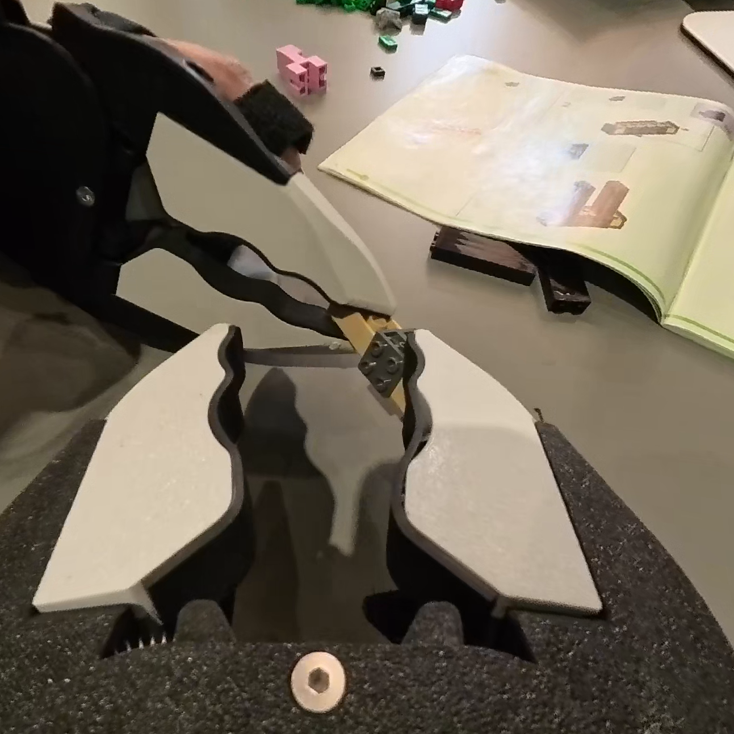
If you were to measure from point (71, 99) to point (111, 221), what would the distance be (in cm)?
3.8

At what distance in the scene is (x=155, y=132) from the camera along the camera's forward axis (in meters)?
0.125

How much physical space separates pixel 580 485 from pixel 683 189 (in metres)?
0.235

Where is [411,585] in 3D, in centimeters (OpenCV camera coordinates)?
(0.7, 3.5, 7.5)

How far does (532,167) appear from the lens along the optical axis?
26.7 centimetres

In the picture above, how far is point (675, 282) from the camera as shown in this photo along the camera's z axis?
22.6 centimetres

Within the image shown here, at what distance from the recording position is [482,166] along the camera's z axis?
0.884 ft

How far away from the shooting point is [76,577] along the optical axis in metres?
0.059

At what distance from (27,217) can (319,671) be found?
162 mm

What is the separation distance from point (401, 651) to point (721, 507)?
17.2cm

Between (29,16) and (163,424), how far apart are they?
439 millimetres

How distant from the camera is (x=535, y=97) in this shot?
0.316 m

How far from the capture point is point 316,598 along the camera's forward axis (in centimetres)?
14.3

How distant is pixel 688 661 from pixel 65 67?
0.577 feet

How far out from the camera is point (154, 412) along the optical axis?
0.291ft

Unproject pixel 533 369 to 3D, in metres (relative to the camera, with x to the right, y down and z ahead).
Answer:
(0.068, 0.001, 0.200)

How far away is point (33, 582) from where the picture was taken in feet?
0.191

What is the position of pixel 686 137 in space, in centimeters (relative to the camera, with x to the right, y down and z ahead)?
(17.4, -12.7, 27.3)
